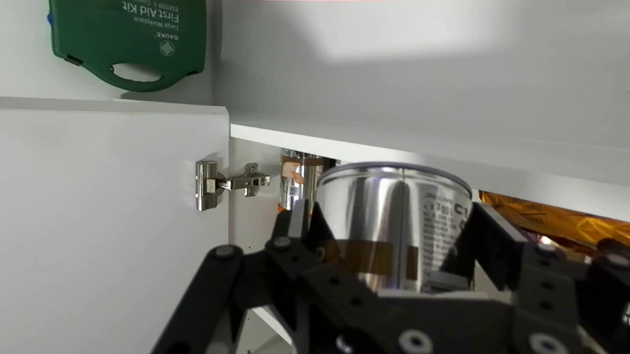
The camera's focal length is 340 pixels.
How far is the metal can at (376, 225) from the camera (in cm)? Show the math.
Actual size: about 5.6 cm
Edge pixels: (326, 224), (461, 229)
Size in the image = sqrt((461 - 326)^2 + (229 - 224)^2) = 135 px
Distance from the camera = focal length * actual size / size in the image = 340 * 5.6 / 135 = 14.1 cm
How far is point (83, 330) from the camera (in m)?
0.406
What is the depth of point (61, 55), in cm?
74.7
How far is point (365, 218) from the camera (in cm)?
13.5
